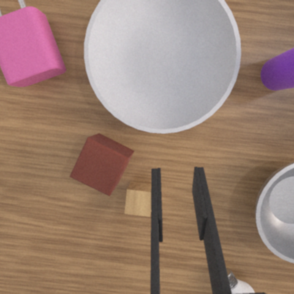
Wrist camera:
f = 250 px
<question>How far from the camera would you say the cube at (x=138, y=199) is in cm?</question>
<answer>19.2</answer>
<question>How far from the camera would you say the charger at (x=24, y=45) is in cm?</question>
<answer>17.9</answer>
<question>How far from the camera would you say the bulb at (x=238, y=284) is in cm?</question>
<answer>20.0</answer>
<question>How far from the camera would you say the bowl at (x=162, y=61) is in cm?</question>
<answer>19.0</answer>
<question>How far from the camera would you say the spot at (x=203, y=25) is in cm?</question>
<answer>17.9</answer>
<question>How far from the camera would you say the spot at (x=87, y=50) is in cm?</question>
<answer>17.3</answer>
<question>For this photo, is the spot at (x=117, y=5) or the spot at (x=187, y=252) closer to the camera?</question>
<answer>spot at (x=117, y=5)</answer>
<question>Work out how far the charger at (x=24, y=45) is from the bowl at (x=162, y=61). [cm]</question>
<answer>9.8</answer>
